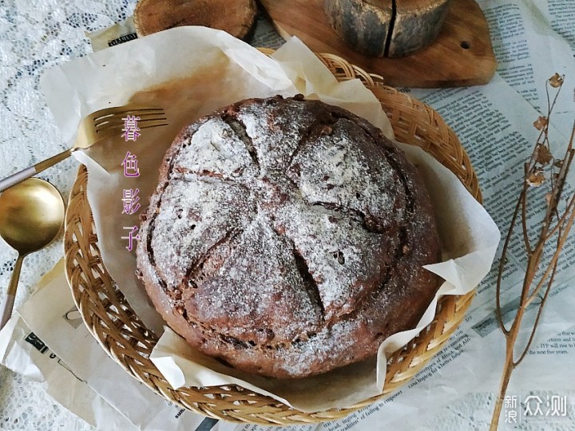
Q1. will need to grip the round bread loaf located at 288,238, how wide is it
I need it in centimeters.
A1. 18.1 cm wide.

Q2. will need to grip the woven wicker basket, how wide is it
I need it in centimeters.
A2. 26.0 cm wide.

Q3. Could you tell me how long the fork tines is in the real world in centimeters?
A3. Approximately 5.5 cm.

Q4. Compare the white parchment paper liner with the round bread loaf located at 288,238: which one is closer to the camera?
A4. The round bread loaf, by the look of it.

